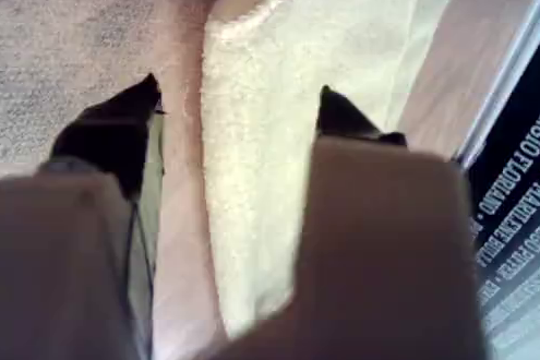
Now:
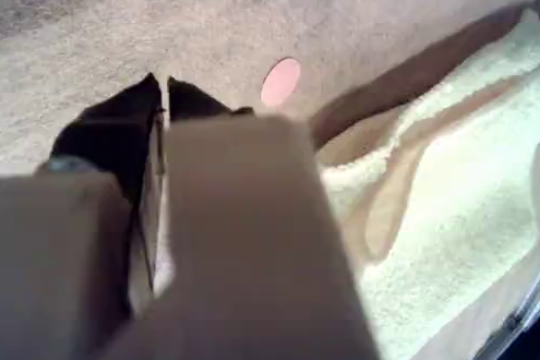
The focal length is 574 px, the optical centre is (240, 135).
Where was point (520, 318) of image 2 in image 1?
[461, 159]
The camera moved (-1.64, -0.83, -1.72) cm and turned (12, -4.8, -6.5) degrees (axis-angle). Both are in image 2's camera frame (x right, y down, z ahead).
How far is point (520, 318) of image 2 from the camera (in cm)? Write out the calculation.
In image 1: (461, 159)
Lens distortion: small
Corrected for the turn = (461, 159) rotated by (-12, 4.8, 6.5) degrees = (516, 316)
Disparity in x = 516 - 520 = -4 px, too small to triangulate
Depth ~ 75.8 cm
